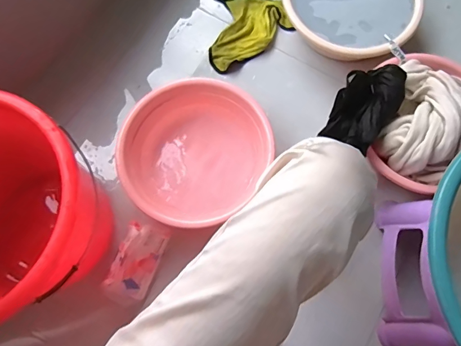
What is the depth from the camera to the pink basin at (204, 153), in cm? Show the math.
Edge pixels: (114, 153), (275, 153)
True span across the line of sight ≈ 34.3 cm
Span in pixels = 275 - 114 = 161 px
Focal length ≈ 390 px
Distance from the camera = focal length · true span / span in pixels = 390 · 34.3 / 161 = 83.1 cm
